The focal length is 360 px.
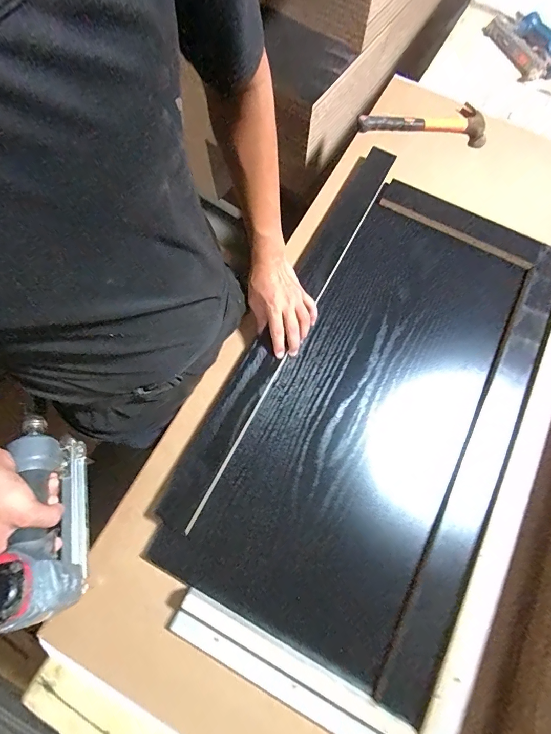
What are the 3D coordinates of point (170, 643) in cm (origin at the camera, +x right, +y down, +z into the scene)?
(-14.2, 37.3, 48.8)

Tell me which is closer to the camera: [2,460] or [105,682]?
[2,460]

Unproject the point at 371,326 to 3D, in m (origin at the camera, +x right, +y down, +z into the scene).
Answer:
(0.166, -0.069, 0.625)

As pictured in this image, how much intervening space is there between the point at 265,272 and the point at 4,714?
50.15 inches

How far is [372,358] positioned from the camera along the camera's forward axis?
0.600 metres

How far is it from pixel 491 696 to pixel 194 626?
16.63 inches

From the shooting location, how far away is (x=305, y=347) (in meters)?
0.611

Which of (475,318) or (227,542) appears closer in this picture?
(227,542)

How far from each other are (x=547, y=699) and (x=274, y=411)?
472 millimetres

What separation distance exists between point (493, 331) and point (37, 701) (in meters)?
0.865

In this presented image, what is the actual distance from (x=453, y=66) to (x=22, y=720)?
7.132 ft

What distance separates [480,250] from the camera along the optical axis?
66.8cm

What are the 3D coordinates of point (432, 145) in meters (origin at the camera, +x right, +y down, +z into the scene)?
(0.418, -0.590, 0.962)

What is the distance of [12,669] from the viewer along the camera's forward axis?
999 mm

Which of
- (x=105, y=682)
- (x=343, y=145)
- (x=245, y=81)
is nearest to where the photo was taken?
(x=245, y=81)

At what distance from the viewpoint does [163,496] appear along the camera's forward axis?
53.8 centimetres

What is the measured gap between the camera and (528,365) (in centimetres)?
58.5

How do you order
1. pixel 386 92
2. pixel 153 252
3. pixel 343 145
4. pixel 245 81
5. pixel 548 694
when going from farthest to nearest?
pixel 343 145 > pixel 386 92 > pixel 548 694 > pixel 245 81 > pixel 153 252

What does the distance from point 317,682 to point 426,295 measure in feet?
1.979

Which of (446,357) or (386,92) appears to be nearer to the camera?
(446,357)

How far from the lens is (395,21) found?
1221mm

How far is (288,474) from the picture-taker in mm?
543

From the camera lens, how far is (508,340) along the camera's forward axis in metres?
0.603
